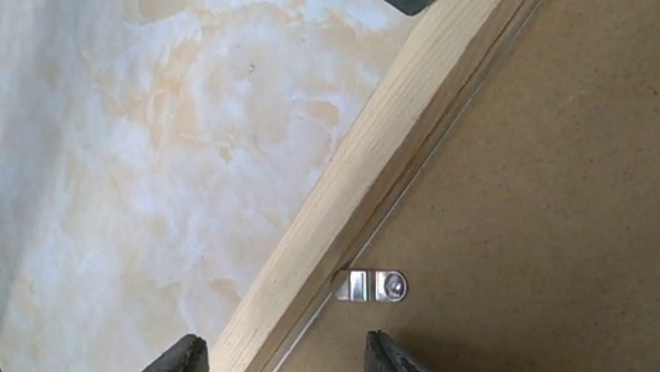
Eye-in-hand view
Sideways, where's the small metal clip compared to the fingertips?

1.9 centimeters right.

